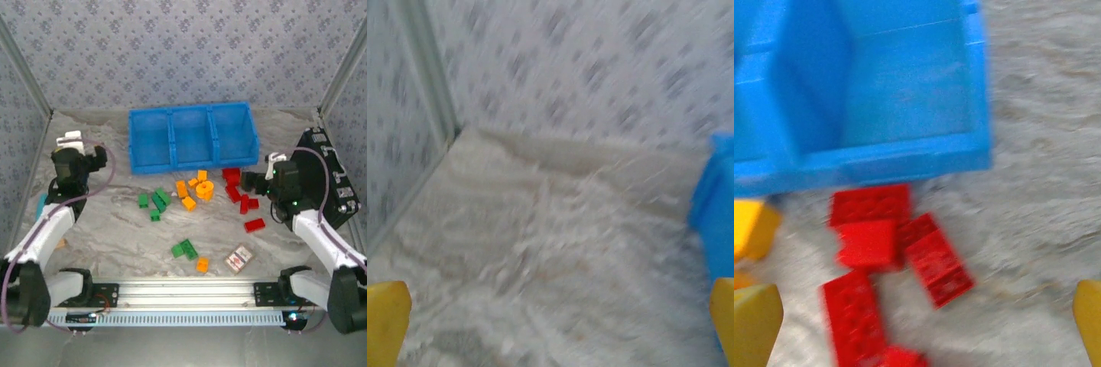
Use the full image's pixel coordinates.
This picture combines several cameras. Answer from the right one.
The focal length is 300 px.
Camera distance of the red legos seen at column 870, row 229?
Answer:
21.7 centimeters
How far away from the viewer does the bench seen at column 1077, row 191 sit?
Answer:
23.2 centimeters
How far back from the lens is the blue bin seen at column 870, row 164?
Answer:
22.5 centimeters
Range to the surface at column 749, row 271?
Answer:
25.5 centimeters
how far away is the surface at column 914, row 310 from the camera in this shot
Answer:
21.5 centimeters
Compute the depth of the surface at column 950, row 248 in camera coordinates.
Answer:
21.0 centimeters
